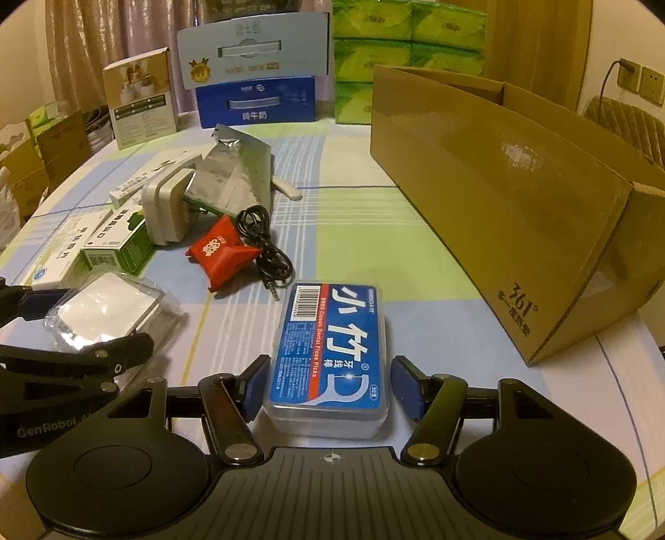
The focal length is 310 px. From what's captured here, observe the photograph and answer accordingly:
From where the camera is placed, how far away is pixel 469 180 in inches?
7.58

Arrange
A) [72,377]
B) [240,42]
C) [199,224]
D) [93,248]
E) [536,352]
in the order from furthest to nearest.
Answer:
[240,42] > [199,224] > [93,248] > [536,352] > [72,377]

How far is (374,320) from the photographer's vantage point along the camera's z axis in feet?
0.455

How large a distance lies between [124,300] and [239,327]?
7.7cm

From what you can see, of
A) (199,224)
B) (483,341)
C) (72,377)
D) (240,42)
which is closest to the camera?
(72,377)

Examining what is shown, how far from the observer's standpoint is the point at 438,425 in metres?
0.067

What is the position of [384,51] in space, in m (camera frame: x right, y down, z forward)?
(0.087, -0.383, 0.393)

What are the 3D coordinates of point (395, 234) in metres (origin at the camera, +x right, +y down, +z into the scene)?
(0.055, -0.046, 0.263)

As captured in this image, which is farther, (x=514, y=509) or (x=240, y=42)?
(x=240, y=42)

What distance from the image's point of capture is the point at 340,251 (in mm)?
246

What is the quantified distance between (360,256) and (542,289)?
138 millimetres

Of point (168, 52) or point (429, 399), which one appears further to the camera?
point (168, 52)

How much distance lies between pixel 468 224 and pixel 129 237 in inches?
10.47

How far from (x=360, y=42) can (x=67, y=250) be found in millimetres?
496

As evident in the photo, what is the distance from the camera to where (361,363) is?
12.2cm

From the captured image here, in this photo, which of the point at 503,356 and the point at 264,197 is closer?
the point at 503,356

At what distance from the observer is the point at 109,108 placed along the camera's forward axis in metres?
0.403

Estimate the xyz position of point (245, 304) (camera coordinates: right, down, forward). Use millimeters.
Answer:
(-58, 11, 204)

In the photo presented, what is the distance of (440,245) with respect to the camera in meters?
0.253

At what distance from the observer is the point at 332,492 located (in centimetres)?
4.7

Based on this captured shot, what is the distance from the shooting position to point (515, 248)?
0.161 meters

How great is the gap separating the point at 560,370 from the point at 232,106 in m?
0.599

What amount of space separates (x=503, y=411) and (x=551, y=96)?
37.69 inches
